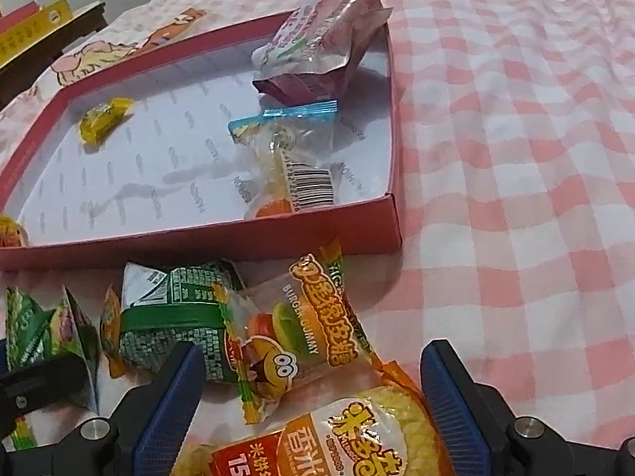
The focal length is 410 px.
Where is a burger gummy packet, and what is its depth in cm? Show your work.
Position in the image: (293, 327)
Opposite edges: (232, 353), (353, 314)
Span in pixels = √((353 - 232)² + (353 - 314)²) = 127 px
Real span ≈ 4.2 cm
Depth = focal length · real span / span in pixels = 410 · 4.2 / 127 = 13.6 cm
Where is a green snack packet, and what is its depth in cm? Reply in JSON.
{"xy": [171, 306], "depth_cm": 13.7}
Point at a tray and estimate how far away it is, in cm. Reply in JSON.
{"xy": [160, 195], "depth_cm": 21.5}
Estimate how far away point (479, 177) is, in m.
0.166
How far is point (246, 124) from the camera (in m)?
0.180
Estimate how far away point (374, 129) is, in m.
0.198
